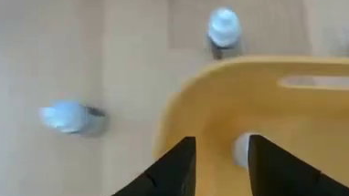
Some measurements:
Along the camera's viewing axis, the small white-capped bottle at (240, 149) is 17.6cm out.
Measured left/right from the fingertips, the small white-capped bottle at (240, 149) sits 1.5cm to the right.
